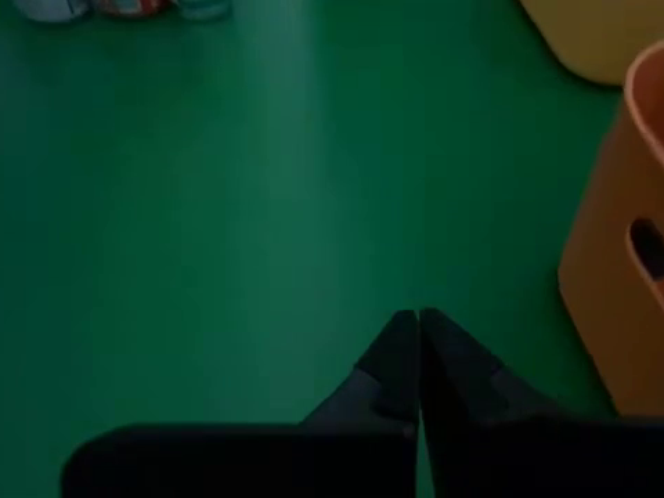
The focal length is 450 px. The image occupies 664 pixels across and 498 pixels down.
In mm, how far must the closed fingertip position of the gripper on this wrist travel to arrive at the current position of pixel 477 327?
136

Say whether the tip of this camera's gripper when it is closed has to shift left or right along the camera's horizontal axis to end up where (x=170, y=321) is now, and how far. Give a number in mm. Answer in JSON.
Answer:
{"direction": "left", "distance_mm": 102}

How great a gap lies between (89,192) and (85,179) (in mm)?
14

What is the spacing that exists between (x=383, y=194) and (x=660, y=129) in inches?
5.85

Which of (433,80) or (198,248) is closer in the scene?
(198,248)

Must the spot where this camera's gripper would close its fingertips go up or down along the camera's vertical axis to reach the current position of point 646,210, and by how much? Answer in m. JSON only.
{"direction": "up", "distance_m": 0.032}

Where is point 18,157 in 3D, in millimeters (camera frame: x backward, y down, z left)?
(-312, -61, 209)

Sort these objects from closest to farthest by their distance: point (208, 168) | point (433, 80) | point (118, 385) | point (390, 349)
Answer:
point (390, 349) < point (118, 385) < point (208, 168) < point (433, 80)

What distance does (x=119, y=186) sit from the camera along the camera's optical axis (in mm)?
294

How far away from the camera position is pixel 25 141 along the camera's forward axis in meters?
0.321

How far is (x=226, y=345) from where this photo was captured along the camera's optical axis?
0.230 m

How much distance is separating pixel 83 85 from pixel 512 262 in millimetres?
339

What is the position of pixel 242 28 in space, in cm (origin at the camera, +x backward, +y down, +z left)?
(-39.3, -19.1, 7.7)

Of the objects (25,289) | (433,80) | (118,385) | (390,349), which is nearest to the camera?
(390,349)

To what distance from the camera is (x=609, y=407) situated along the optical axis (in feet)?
0.662

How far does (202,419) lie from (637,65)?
235 millimetres

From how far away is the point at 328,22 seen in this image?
39.5 centimetres

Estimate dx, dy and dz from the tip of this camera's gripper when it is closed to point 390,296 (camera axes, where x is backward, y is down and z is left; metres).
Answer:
(-0.133, 0.007, -0.014)

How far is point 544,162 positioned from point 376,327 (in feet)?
0.544

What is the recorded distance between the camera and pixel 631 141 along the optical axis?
14.5 centimetres

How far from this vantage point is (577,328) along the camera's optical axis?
0.700 feet

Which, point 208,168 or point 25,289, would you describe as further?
point 208,168

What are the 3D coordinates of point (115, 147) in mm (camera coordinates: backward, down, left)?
(-315, -69, 147)

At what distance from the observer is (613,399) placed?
0.189 meters

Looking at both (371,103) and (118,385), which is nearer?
(118,385)

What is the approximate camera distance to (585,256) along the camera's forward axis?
0.194 m

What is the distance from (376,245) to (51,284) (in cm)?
18.1
